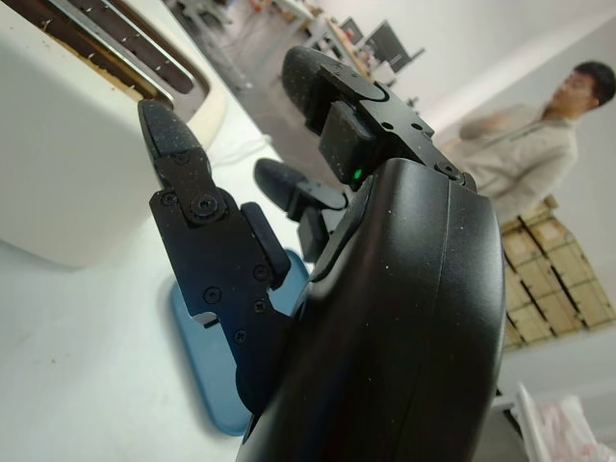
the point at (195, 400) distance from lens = 25.0 centimetres
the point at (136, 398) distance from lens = 21.8 centimetres
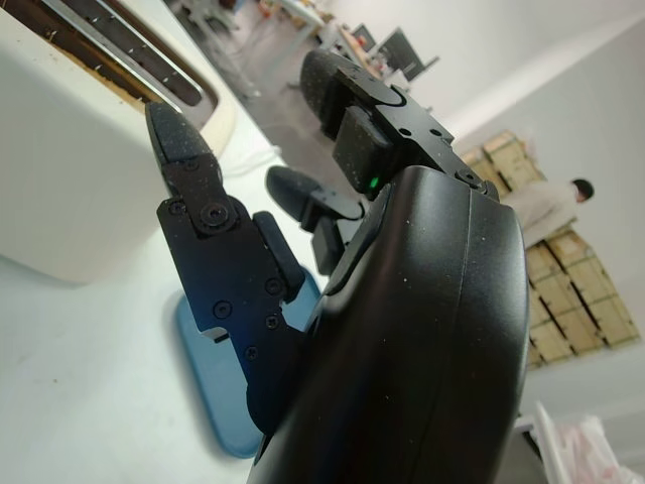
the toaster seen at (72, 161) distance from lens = 15.4 centimetres
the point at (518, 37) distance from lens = 296.3 centimetres
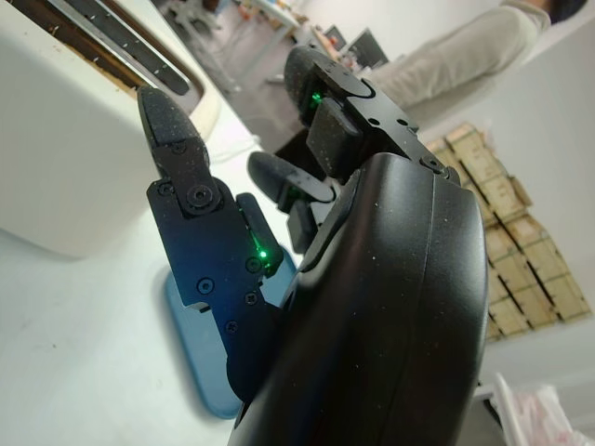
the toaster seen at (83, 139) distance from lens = 15.5 centimetres
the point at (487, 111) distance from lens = 288.4 centimetres
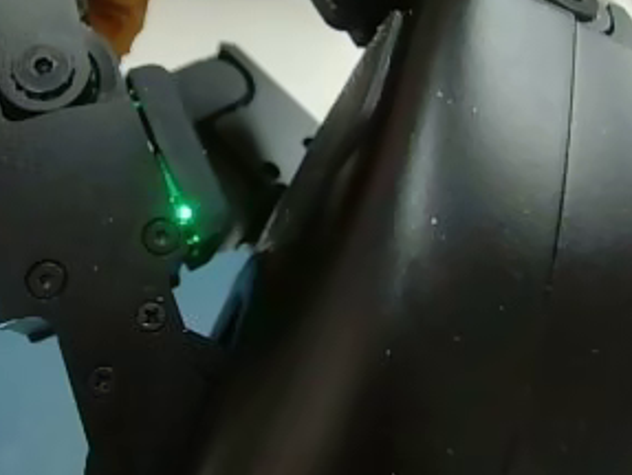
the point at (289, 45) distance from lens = 50.5 centimetres
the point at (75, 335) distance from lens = 6.7 centimetres
